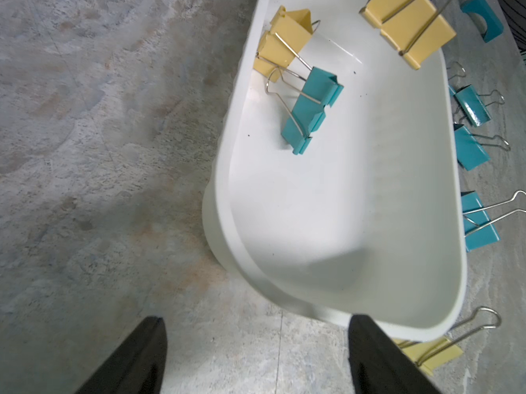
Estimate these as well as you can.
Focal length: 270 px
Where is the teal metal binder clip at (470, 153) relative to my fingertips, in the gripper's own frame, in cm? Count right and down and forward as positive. [25.4, 2.9, 23.1]
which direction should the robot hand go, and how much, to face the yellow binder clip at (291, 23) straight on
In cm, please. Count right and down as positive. [2.5, -9.5]
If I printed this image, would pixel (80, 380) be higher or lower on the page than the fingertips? lower
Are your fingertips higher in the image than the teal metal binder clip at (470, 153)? no
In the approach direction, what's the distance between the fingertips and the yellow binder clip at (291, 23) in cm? 15.3
